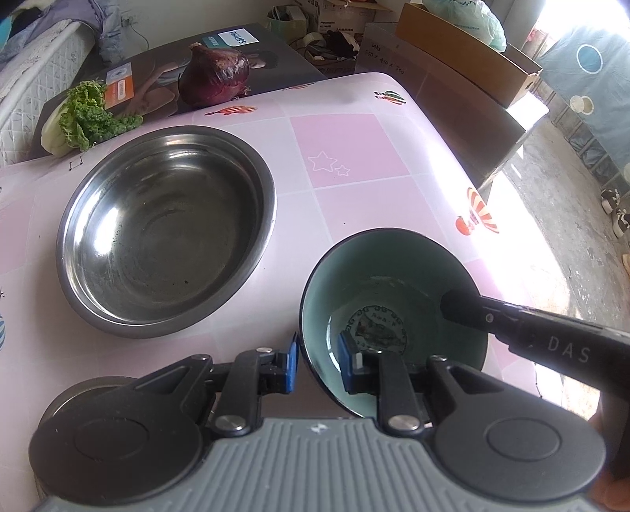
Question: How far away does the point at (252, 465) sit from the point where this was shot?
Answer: Around 4.7 cm

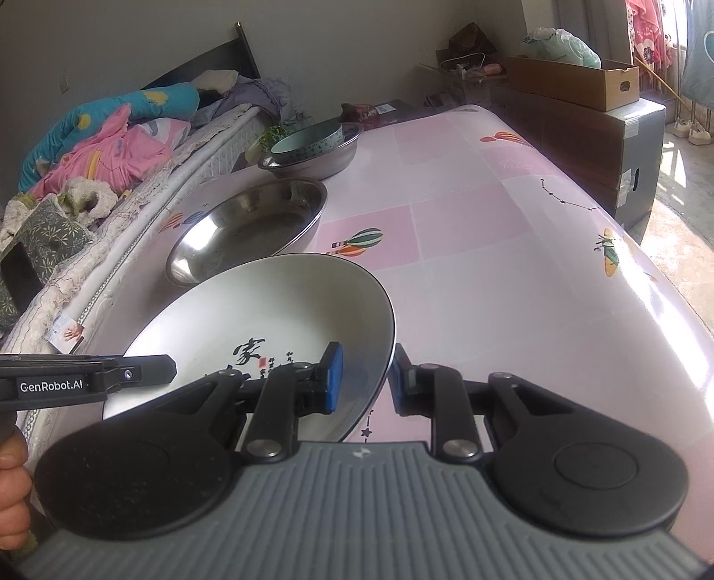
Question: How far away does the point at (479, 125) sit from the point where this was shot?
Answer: Around 48.9 cm

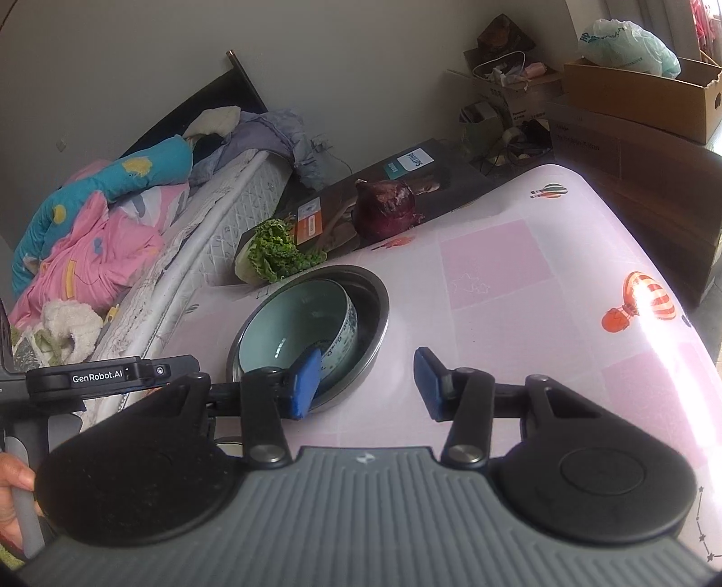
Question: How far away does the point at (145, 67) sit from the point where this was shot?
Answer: Around 132.5 cm

